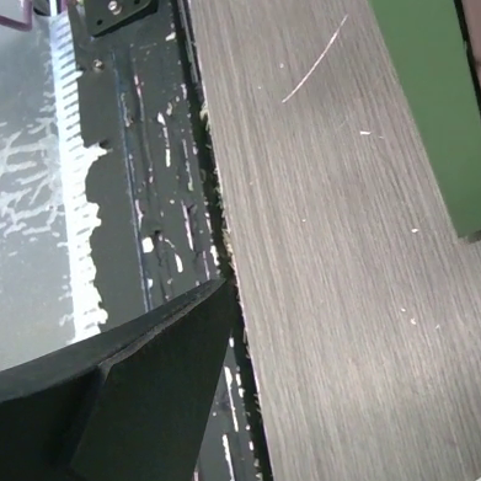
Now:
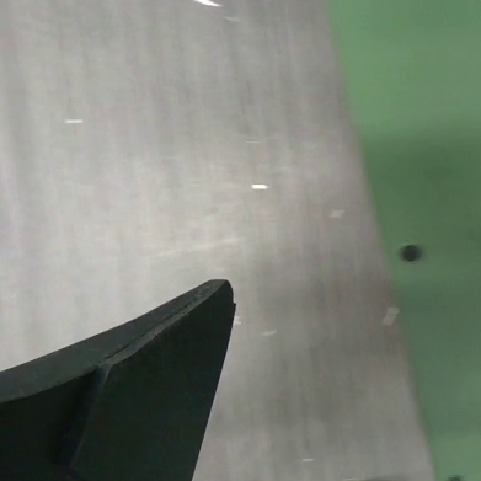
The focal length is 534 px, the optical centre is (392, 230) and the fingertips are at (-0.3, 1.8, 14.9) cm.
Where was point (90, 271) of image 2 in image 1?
[322, 306]
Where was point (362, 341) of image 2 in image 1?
out of view
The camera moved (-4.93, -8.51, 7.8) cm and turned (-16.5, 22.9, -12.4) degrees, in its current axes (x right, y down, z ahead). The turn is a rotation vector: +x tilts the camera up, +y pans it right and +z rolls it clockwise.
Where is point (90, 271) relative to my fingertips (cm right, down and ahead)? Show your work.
Match in image 1: (322, 306)
Lens distortion: small
Without the rotation = (322, 306) rotated by (16.5, -22.9, 12.4) degrees = (78, 104)
Parallax in y = 104 - 271 = -167 px
Pixels from centre = 104 - 230 = -126 px
Depth = (focal length * move down - pixels from centre * move ahead) / parallax = (534 * (-8.51) - (-126) * 7.8) / (-167) = (-4544.34 - (-982.8)) / (-167) = -3561.54 / (-167) = 21.3 cm
Right of the camera ≈ -12.2 cm
Down from the camera ≈ 1.6 cm
Offset = (right, down, depth) - fingertips = (-12.2, 1.6, 21.3) - (-0.3, 1.8, 14.9) = (-11.9, -0.2, 6.4) cm
Between the fingers? no
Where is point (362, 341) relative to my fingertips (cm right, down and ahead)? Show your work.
Match in image 1: out of view, so can't triangulate
Estimated depth ≈ 22.6 cm
Right of the camera = (x - centre x) * depth / focal length = (362 - 392) * 22.6 / 534 = -1.3 cm
Down from the camera = (y - centre y) * depth / focal length = (341 - 230) * 22.6 / 534 = 4.7 cm
Offset = (right, down, depth) - fingertips = (-1.3, 4.7, 22.6) - (-0.3, 1.8, 14.9) = (-1.0, 2.9, 7.7) cm
Between the fingers? no
